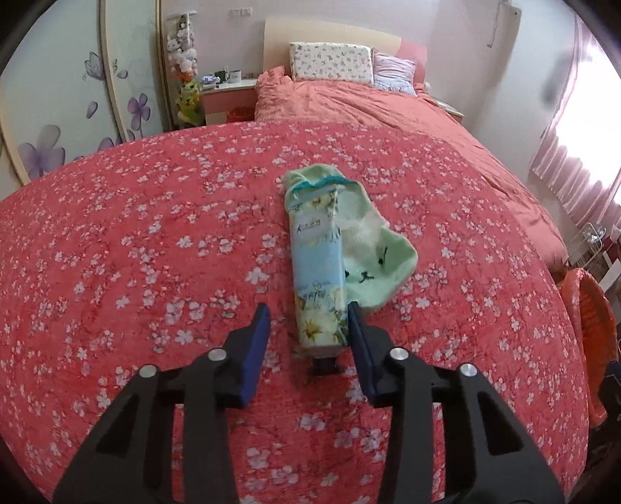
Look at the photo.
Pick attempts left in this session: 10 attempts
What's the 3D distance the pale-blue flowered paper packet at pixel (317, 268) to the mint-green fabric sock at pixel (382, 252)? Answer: 4.7cm.
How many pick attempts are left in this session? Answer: 10 attempts
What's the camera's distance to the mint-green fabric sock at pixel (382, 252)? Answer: 14.3cm.
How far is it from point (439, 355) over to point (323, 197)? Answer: 12.3cm.
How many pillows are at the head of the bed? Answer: There are two pillows at the head of the bed.
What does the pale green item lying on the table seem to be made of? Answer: Soft fabric
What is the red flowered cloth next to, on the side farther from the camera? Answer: The red flowered cloth is next to a bed with a pinkish-orange cover.
